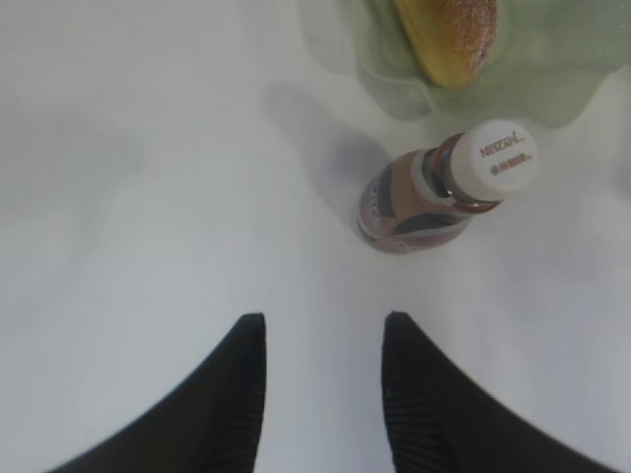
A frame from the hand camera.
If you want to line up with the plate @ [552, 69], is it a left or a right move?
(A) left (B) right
B
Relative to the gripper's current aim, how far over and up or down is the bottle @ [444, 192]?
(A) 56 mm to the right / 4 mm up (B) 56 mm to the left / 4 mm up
A
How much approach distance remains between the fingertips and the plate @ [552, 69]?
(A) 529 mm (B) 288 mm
B
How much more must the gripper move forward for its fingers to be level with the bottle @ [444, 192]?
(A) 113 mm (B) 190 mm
A
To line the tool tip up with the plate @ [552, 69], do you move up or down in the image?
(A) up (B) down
A
